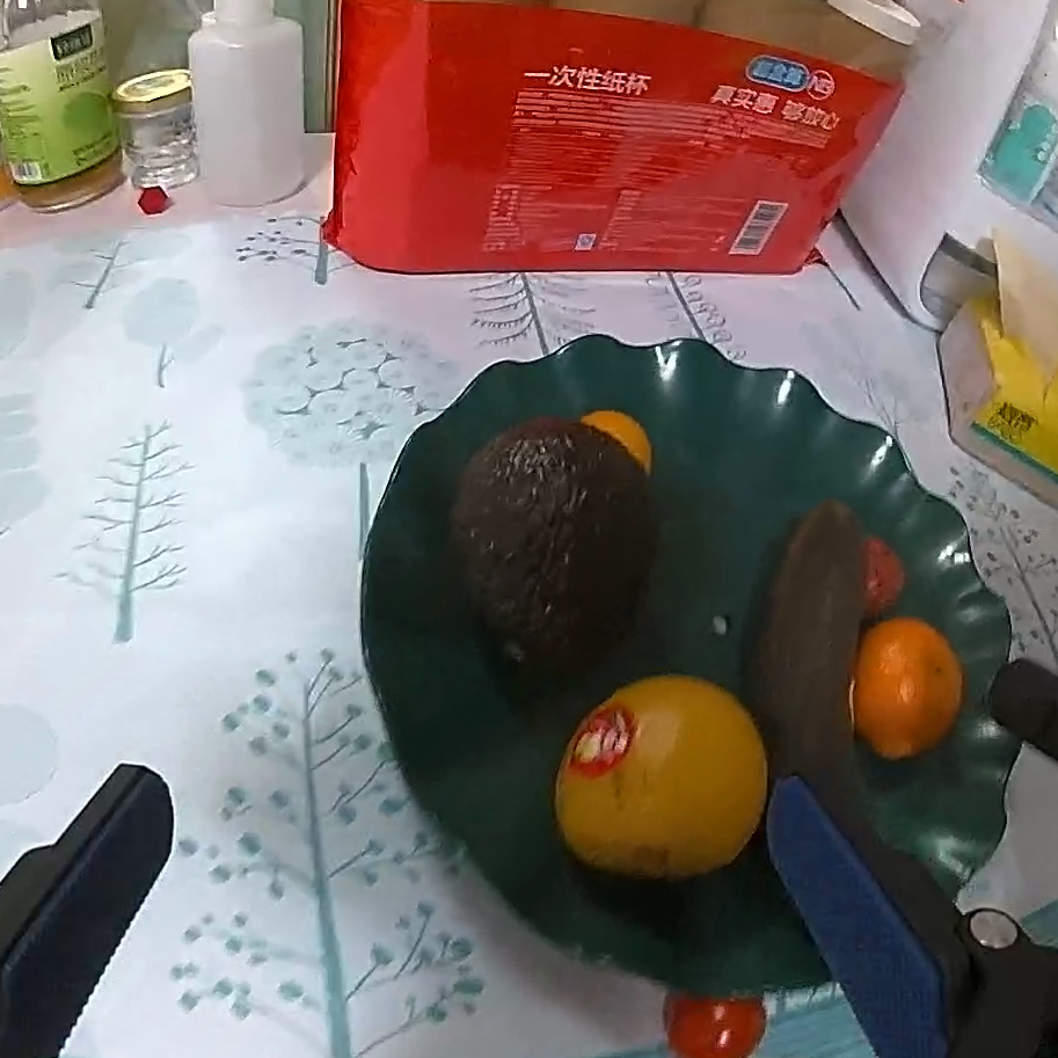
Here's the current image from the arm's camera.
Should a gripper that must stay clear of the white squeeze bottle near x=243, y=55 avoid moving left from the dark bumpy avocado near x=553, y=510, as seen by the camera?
yes
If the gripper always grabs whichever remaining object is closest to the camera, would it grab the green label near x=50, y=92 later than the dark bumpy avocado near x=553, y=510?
yes
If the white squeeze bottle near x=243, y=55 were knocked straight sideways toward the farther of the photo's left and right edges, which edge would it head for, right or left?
right
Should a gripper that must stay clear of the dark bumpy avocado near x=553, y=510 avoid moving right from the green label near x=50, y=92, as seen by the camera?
yes
